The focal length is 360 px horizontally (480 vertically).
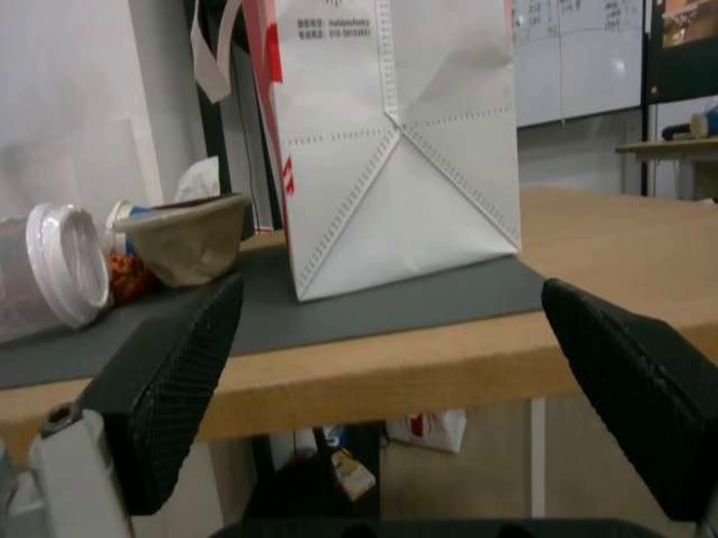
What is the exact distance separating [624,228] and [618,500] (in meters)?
1.059

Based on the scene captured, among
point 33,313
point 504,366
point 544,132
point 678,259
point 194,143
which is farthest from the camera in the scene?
point 544,132

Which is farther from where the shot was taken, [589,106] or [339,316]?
[589,106]

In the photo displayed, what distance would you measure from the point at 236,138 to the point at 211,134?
17.4cm

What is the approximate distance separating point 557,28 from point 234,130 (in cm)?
225.3

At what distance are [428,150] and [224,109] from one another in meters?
0.899

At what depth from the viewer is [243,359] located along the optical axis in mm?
219

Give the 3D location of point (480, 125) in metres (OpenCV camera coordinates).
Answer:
(0.099, -0.091, 0.303)

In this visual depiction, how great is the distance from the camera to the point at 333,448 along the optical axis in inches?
51.71

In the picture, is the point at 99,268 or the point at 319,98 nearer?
the point at 319,98

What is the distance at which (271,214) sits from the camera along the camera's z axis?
146.0 centimetres

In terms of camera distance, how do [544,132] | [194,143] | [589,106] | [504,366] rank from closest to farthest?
[504,366], [194,143], [589,106], [544,132]

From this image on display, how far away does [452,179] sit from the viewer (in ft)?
1.007

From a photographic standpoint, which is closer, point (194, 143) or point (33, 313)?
point (33, 313)

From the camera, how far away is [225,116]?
3.423ft

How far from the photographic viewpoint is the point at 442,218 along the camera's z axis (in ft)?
1.013

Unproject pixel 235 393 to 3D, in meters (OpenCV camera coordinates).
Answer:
(-0.065, 0.048, 0.190)

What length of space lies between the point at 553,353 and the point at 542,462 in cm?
78.5

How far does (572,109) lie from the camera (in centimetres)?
243.5

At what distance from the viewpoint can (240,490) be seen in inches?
45.21

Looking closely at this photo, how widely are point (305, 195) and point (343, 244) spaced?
0.042 meters

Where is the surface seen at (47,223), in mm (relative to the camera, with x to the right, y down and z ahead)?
(-274, -32, 314)

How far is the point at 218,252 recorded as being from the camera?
43.1cm
